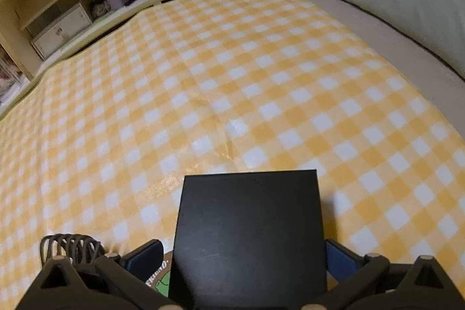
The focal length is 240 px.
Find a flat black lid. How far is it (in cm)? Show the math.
Location: (249, 235)
Edges: (173, 245), (324, 237)
Apparent span = √((324 − 173)² + (245 − 237)²) = 151 px
Actual span ≈ 8.0 cm
Distance = focal length × actual span ÷ apparent span = 240 × 8.0 ÷ 151 = 12.7 cm
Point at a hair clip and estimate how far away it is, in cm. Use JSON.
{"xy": [70, 247], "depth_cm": 16.6}
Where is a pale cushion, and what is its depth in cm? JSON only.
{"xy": [403, 2], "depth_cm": 23.1}
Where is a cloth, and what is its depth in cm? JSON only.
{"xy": [206, 84], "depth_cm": 26.8}
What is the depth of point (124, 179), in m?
0.23
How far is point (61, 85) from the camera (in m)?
0.35
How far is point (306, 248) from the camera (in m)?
0.12
